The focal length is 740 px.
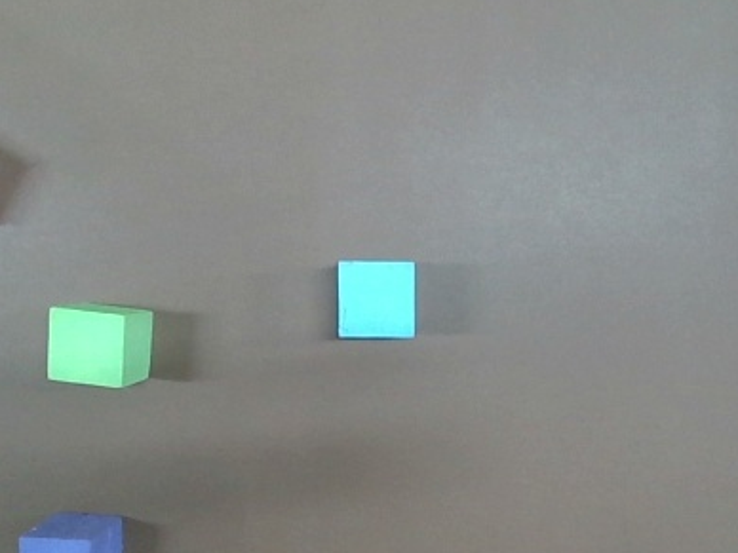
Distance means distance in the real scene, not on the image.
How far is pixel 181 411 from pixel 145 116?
0.253m

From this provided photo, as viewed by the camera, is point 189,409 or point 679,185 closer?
point 679,185

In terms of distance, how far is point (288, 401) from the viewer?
2.100 ft

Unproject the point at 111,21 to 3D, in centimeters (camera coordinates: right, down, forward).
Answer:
(-21.4, -21.2, 64.8)

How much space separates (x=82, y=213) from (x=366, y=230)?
9.60 inches

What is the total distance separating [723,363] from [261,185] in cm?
42.2

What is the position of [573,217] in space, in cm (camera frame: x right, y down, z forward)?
(17.2, -4.9, 61.2)

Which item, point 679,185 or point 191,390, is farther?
point 191,390

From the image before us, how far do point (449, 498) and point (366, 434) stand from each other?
0.093 meters

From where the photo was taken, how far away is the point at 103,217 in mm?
653

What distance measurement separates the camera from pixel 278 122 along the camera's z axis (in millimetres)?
636

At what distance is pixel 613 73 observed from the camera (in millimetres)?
606

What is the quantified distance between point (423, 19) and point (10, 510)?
1.836 feet

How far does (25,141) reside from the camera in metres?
0.658

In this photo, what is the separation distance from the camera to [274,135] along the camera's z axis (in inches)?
25.05

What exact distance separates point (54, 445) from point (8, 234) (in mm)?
188

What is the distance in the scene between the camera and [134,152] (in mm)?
649

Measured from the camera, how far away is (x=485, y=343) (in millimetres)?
622

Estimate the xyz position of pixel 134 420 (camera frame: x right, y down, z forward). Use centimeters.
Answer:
(-20.5, 12.7, 65.4)

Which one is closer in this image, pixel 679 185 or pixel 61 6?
pixel 679 185

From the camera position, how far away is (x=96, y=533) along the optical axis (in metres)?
0.619
